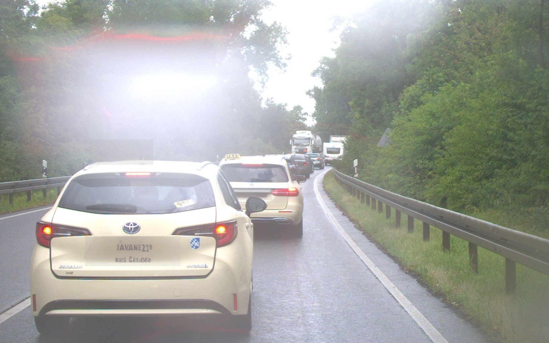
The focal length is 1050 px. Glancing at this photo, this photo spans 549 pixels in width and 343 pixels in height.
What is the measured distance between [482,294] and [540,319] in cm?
178

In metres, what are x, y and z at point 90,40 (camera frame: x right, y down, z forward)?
(-10.12, -7.17, 57.86)

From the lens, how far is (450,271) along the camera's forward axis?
12750 mm

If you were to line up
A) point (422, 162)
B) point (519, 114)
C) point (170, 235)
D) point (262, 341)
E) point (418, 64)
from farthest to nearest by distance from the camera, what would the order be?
point (418, 64), point (422, 162), point (519, 114), point (262, 341), point (170, 235)

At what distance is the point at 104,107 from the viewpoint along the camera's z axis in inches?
2343

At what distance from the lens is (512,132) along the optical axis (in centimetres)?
2439

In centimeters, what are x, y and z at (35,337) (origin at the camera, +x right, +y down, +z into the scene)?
(-184, 127, 811)

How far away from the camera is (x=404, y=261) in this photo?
1497cm

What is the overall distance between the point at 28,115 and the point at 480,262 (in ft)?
94.1

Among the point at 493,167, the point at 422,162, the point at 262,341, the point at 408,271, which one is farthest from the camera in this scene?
the point at 422,162

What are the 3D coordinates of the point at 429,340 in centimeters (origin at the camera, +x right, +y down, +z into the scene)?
(126, 136, 858)

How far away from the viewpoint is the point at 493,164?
2716 centimetres

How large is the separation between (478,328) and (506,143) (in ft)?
58.6

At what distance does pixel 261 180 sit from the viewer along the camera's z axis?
18.2 meters

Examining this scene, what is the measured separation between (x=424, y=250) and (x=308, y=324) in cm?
589

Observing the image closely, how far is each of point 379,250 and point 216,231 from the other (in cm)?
902

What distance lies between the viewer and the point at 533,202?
22721 mm

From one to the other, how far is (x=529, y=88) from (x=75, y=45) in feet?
83.6

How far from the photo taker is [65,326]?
799 cm

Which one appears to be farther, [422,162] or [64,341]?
[422,162]

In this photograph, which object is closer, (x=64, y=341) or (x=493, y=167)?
(x=64, y=341)

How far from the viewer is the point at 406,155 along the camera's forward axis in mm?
36139

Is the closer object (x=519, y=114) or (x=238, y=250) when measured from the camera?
(x=238, y=250)
